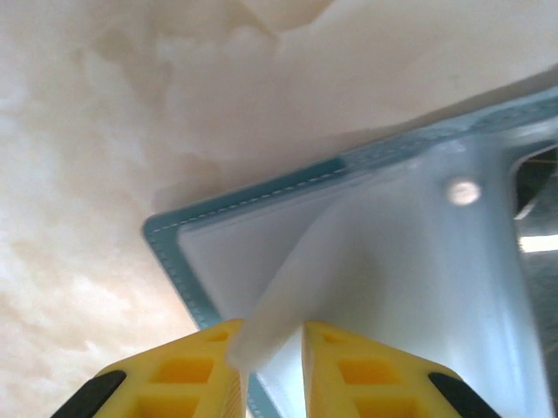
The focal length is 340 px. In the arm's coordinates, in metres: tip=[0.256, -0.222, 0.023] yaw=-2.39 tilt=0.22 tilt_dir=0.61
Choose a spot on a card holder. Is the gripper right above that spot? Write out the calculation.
Card holder: at (228, 205)
Where the gripper would land: (280, 323)
Error right in the picture: about -0.015 m
Error up in the picture: about 0.033 m
Picture right, in the arm's axes = (cos(yaw), sin(yaw)) = (cos(-2.39), sin(-2.39)) = (-0.731, -0.683)
Picture up, in the arm's axes = (-sin(yaw), cos(yaw)) = (0.683, -0.731)
Move = error right * picture right + error up * picture up = -0.015 * (-0.731, -0.683) + 0.033 * (0.683, -0.731) = (0.034, -0.014) m
New position = tip + move = (0.256, -0.222) + (0.034, -0.014) = (0.290, -0.236) m
Distance to move = sqrt(0.034^2 + (-0.014)^2) = 0.037 m
Lined up (within 0.02 m)? 0.037 >= 0.02, so no
